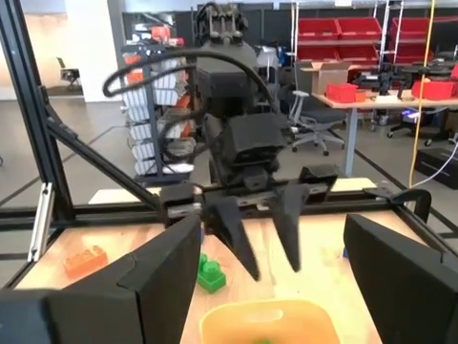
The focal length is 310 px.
Aim at the green block seen at (210, 278) image vertical direction: down
gripper approach distance the green block seen at (210, 278): 11.2 in
the green block seen at (210, 278) offset from gripper (L/R): 2.4 in left
